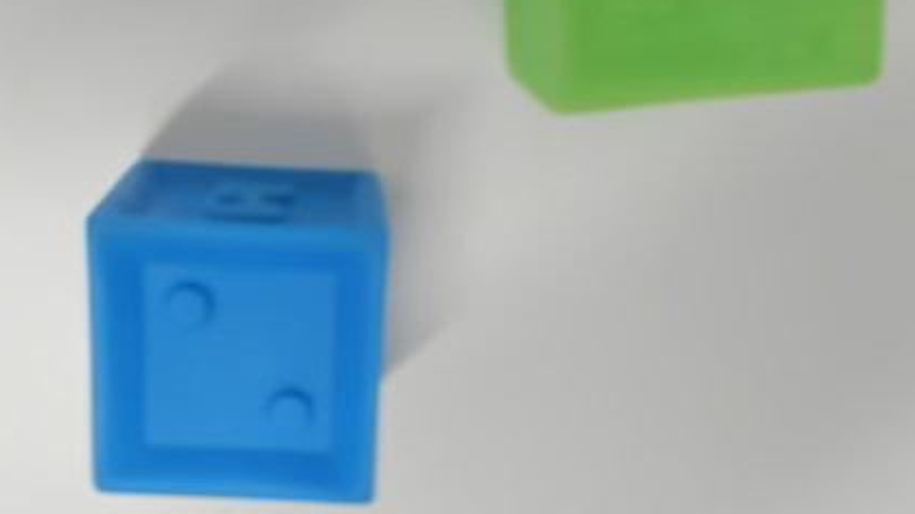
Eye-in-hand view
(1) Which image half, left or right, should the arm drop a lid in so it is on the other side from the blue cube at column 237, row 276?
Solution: Right
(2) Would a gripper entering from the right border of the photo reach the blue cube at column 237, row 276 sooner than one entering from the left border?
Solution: No
